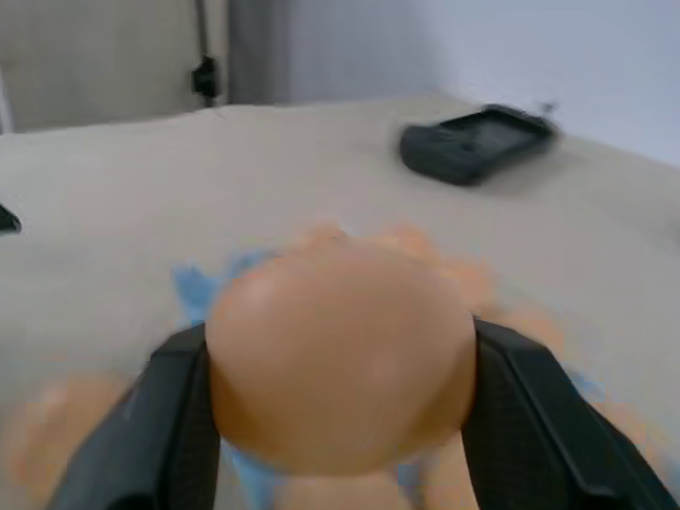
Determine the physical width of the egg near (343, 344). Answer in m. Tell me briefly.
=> 0.043m
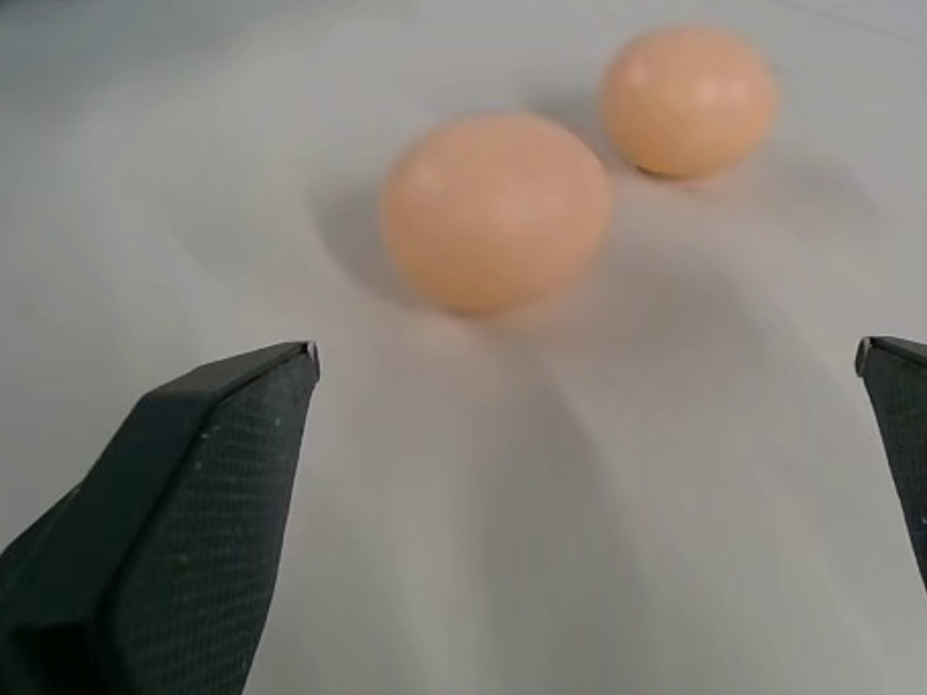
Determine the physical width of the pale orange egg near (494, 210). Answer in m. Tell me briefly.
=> 0.050m
